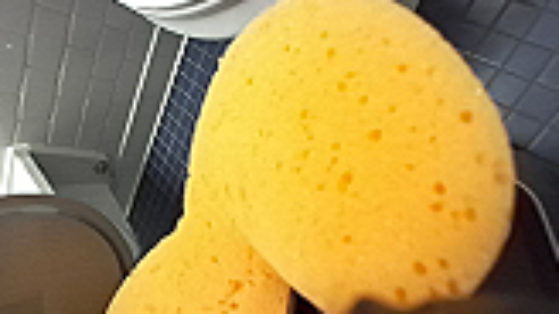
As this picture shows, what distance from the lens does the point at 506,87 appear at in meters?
0.526

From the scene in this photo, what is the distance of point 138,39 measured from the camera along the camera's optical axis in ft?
2.953

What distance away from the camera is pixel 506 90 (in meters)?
0.527

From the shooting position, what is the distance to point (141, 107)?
3.311ft

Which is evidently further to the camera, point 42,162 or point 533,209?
point 42,162

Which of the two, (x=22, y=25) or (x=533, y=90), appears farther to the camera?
(x=22, y=25)

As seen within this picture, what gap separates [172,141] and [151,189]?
0.770 ft

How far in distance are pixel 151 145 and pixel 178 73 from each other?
0.980ft

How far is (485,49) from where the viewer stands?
0.541 metres

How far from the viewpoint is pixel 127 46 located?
0.888 metres

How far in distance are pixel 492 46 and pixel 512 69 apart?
0.055m

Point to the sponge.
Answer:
(352, 158)

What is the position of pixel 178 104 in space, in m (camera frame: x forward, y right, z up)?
(1.049, -0.357, 0.188)

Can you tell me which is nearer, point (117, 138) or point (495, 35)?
point (495, 35)

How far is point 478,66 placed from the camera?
0.547m

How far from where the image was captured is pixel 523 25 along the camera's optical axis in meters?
0.511

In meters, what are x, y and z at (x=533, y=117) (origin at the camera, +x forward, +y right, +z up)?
(0.508, 0.426, 0.066)

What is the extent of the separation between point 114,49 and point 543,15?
0.996 metres
